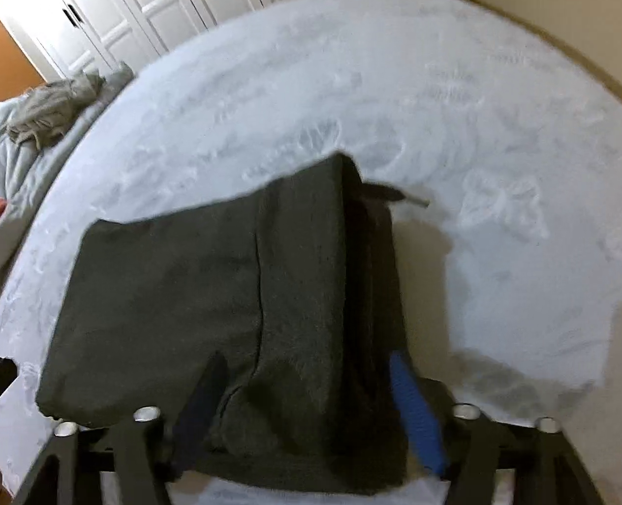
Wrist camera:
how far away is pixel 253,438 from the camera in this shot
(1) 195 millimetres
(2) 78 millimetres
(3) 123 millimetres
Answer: 3
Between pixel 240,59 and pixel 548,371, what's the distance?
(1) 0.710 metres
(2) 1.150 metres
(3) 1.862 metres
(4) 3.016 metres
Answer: 1
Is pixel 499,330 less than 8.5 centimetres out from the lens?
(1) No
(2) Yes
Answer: 1
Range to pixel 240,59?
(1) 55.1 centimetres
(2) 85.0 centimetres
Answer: 1
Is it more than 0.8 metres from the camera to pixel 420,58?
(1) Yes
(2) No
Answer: 2
